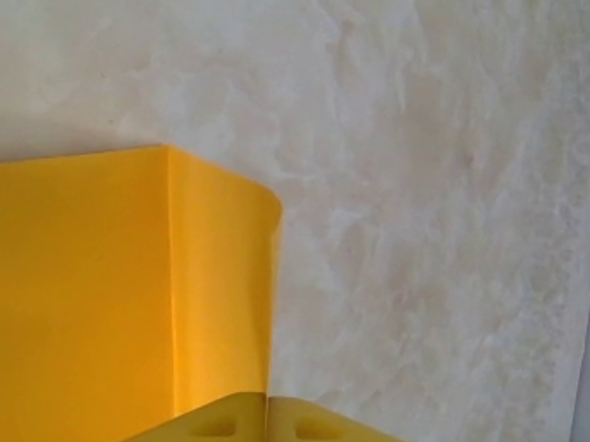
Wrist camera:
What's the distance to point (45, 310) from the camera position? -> about 13.3 cm
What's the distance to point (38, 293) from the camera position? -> about 13.2 cm
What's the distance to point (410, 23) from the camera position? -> about 26.3 cm
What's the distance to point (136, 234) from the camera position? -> about 15.0 cm
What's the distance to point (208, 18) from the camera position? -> about 16.8 cm
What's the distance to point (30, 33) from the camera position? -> about 12.7 cm
